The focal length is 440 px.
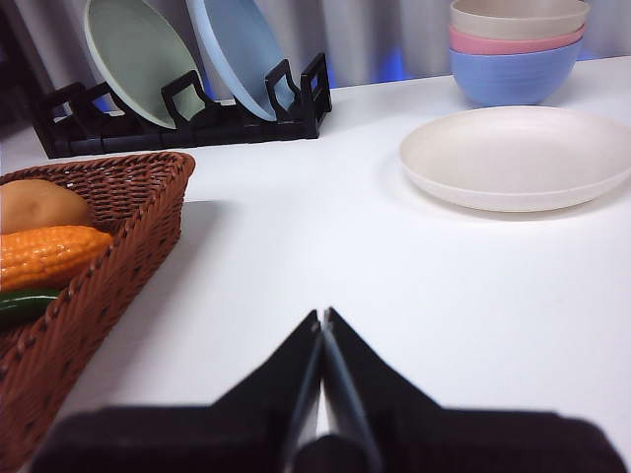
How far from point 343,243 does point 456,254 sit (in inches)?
3.53

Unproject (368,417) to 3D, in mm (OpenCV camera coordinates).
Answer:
(7, 30, 74)

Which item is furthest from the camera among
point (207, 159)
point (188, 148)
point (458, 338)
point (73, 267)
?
point (188, 148)

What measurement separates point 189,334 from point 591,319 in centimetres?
24.9

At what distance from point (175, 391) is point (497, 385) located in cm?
18.0

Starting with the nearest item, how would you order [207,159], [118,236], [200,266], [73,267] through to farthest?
[118,236] → [73,267] → [200,266] → [207,159]

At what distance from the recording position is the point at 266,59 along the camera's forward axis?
2.043 feet

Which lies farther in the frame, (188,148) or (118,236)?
(188,148)

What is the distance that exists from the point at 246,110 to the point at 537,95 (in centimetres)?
35.3

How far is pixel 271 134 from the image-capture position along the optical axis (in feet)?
1.923

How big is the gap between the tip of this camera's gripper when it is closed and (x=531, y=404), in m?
0.148

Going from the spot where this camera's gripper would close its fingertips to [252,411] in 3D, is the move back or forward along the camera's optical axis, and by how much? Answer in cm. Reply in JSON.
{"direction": "back", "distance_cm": 7.5}

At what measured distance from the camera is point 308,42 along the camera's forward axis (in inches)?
29.00

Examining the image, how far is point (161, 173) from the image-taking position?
406 mm

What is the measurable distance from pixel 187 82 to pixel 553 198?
1.687 ft

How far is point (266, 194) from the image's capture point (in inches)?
18.19

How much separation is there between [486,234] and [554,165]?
125 millimetres

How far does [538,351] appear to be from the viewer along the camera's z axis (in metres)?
0.248

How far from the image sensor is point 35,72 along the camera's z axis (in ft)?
2.618

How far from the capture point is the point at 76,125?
26.54 inches

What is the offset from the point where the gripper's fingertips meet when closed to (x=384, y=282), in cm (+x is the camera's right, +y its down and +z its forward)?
(4.3, 0.8, 18.1)

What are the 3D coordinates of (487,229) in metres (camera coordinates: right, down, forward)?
(0.129, -0.005, 0.351)

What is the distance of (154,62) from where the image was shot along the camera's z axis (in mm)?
636

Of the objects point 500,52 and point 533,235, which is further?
point 500,52

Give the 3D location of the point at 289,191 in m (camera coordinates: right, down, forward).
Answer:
(-0.035, -0.045, 0.461)

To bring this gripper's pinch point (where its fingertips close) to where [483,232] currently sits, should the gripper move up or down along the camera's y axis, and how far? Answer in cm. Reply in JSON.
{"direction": "up", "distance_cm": 2.8}

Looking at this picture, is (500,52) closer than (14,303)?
No
